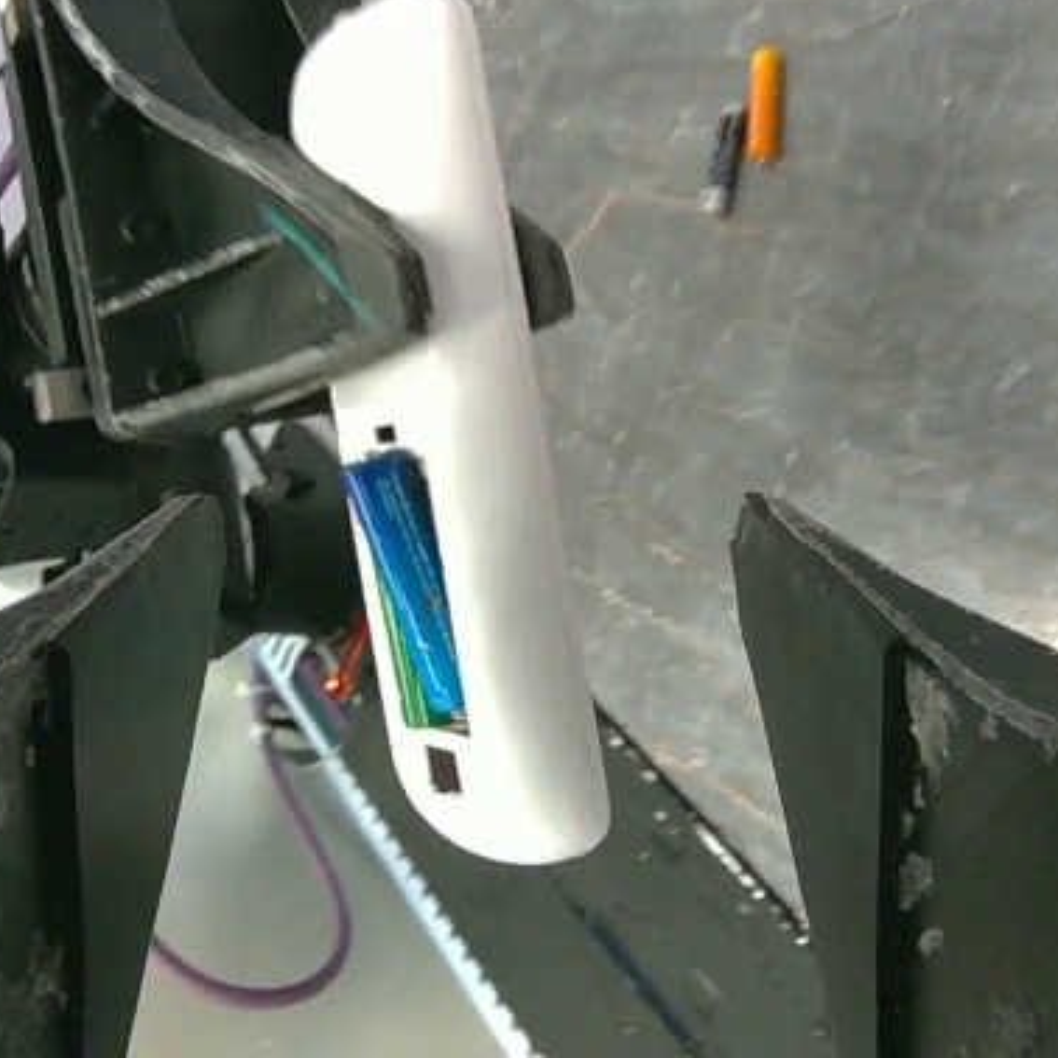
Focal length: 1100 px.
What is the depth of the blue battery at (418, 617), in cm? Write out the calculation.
True size ≈ 4.2 cm
Edges: (377, 453), (442, 711)
Apparent size = √((442 − 377)² + (711 − 453)²) = 266 px
Distance = focal length × true size / apparent size = 1100 × 4.2 / 266 = 17.4 cm
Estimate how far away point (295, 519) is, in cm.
49.4
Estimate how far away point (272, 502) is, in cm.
49.5
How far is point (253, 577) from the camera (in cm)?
46.7
